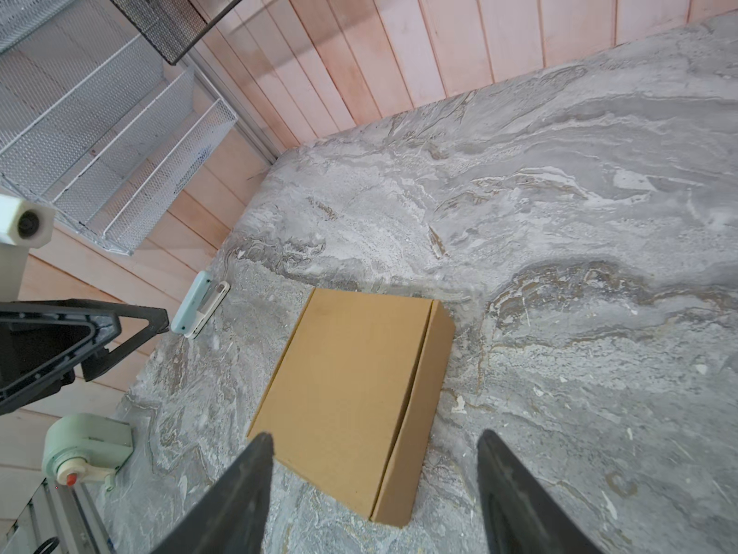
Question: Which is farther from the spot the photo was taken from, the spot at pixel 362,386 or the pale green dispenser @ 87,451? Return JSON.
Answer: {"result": "pale green dispenser @ 87,451"}

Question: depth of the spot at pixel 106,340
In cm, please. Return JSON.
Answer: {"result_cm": 22.2}

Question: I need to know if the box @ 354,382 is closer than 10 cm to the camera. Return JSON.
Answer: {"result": false}

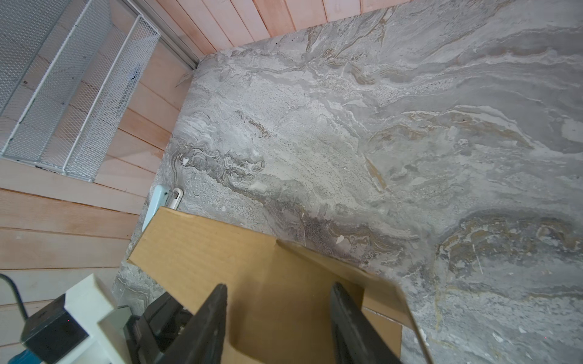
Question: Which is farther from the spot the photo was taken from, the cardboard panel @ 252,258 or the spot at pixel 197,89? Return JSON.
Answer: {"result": "spot at pixel 197,89"}

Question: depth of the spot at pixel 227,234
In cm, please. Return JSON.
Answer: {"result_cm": 13.0}

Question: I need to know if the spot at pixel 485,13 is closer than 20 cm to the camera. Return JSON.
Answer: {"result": false}

